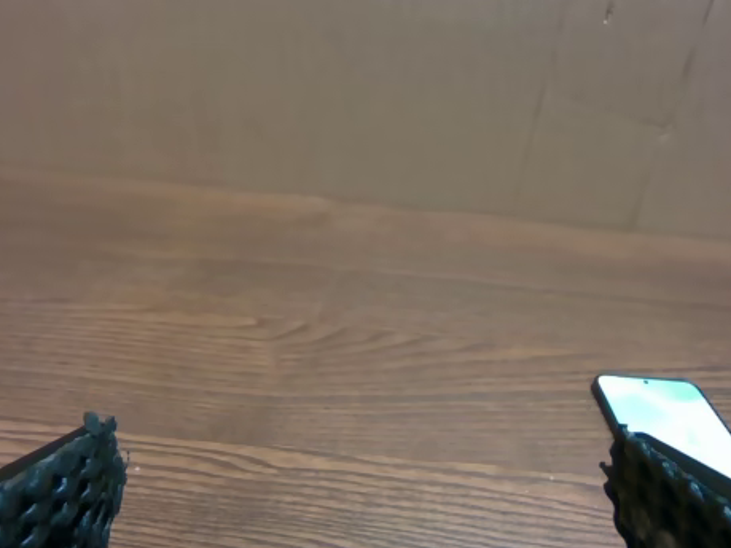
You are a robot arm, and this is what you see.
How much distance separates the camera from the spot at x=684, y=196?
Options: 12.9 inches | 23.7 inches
23.7 inches
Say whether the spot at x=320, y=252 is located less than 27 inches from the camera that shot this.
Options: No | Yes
Yes
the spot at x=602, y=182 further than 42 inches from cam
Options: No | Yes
No
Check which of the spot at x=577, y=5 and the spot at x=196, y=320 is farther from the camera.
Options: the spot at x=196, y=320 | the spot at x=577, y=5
the spot at x=577, y=5
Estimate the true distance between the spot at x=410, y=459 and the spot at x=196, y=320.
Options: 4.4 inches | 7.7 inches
7.7 inches
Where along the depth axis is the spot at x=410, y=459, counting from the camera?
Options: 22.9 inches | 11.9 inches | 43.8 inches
11.9 inches
